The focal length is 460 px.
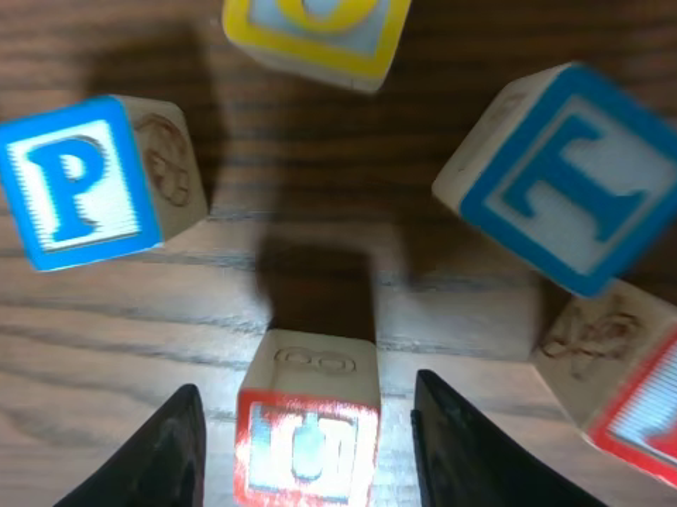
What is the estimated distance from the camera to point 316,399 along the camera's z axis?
0.309ft

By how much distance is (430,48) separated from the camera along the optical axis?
105 millimetres

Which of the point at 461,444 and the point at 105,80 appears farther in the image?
the point at 105,80

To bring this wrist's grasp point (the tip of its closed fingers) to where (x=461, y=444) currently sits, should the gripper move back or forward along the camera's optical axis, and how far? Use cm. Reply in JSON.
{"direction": "back", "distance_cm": 2.6}

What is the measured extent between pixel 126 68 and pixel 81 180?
3.9 cm

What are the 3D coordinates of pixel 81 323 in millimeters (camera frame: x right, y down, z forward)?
(-74, 20, 126)

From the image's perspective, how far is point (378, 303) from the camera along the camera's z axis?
0.120m

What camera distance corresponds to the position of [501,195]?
0.082 meters

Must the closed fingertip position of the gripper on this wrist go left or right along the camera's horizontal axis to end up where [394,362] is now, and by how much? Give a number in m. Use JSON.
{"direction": "right", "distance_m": 0.024}

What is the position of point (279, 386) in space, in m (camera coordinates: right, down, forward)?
(-0.013, 0.028, 0.096)

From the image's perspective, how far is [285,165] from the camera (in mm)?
112

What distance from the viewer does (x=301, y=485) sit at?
9.9 centimetres

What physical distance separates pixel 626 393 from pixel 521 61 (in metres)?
0.072

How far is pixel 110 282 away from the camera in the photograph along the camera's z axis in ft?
0.401

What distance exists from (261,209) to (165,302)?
38 millimetres

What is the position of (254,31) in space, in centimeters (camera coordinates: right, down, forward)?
(-1.4, -3.8, 7.7)

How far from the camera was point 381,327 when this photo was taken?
4.79 inches

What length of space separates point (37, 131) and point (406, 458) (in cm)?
12.2

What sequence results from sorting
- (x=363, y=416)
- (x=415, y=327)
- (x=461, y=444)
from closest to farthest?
(x=461, y=444) < (x=363, y=416) < (x=415, y=327)

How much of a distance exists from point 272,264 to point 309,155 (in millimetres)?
29

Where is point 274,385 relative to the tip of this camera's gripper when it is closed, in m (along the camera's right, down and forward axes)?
(-0.005, -0.006, 0.002)

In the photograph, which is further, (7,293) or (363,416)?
(7,293)

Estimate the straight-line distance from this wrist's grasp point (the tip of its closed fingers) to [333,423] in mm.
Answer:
8

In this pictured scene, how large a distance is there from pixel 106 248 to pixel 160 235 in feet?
0.039

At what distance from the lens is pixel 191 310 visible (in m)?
0.123

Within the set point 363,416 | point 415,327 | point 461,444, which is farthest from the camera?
point 415,327
